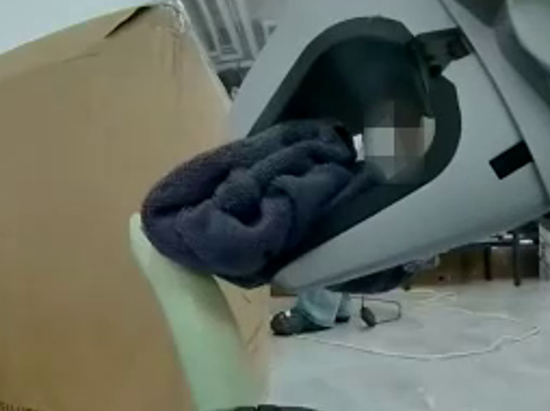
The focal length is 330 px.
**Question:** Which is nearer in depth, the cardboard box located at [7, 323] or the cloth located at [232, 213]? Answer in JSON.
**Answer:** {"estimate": "cloth"}

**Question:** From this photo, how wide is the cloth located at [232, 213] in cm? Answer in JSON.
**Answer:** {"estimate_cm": 4.7}

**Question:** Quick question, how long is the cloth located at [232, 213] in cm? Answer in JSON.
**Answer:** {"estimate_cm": 7.9}

